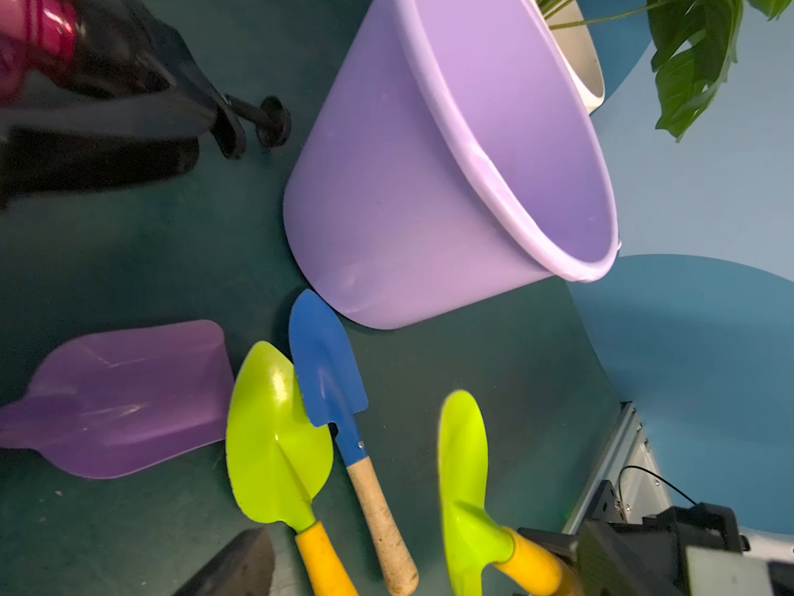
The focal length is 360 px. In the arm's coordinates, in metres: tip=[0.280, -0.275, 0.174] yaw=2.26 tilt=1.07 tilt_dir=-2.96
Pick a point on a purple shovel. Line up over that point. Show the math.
Purple shovel: pixel (126, 399)
Going straight down, the gripper lands at: (243, 511)
Offset right in the image ~ -0.064 m
Offset up in the image ~ 0.050 m
Image right, in the arm's axes = (cos(yaw), sin(yaw)) = (cos(2.26), sin(2.26)) = (-0.636, 0.772)
Image up, in the arm's axes = (-sin(yaw), cos(yaw)) = (-0.772, -0.636)
Move = offset right * image right + offset up * image up = -0.064 * (-0.636, 0.772) + 0.050 * (-0.772, -0.636) = (0.002, -0.081) m
Target = tip + move = (0.280, -0.275) + (0.002, -0.081) = (0.282, -0.356) m
Length of the move = sqrt(0.002**2 + (-0.081)**2) = 0.081 m
Lined up already (within 0.02 m)? 0.081 >= 0.02, so no
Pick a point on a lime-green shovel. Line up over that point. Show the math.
Lime-green shovel: pixel (278, 450)
Going straight down, the gripper lands at: (243, 511)
Offset right in the image ~ 0.016 m
Offset up in the image ~ 0.032 m
Image right, in the arm's axes = (cos(yaw), sin(yaw)) = (cos(2.26), sin(2.26)) = (-0.636, 0.772)
Image up, in the arm's axes = (-sin(yaw), cos(yaw)) = (-0.772, -0.636)
Move = offset right * image right + offset up * image up = 0.016 * (-0.636, 0.772) + 0.032 * (-0.772, -0.636) = (-0.035, -0.008) m
Target = tip + move = (0.280, -0.275) + (-0.035, -0.008) = (0.245, -0.283) m
Length of the move = sqrt((-0.035)**2 + (-0.008)**2) = 0.036 m
Lined up already (within 0.02 m)? 0.036 >= 0.02, so no
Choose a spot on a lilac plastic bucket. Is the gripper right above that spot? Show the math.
Lilac plastic bucket: pixel (448, 198)
Going straight down, the gripper lands at: (243, 511)
Offset right in the image ~ 0.020 m
Offset up in the image ~ 0.121 m
Image right, in the arm's axes = (cos(yaw), sin(yaw)) = (cos(2.26), sin(2.26)) = (-0.636, 0.772)
Image up, in the arm's axes = (-sin(yaw), cos(yaw)) = (-0.772, -0.636)
Move = offset right * image right + offset up * image up = 0.020 * (-0.636, 0.772) + 0.121 * (-0.772, -0.636) = (-0.106, -0.062) m
Target = tip + move = (0.280, -0.275) + (-0.106, -0.062) = (0.174, -0.337) m
Length of the move = sqrt((-0.106)**2 + (-0.062)**2) = 0.123 m
Lined up (within 0.02 m)? 0.123 >= 0.02, so no
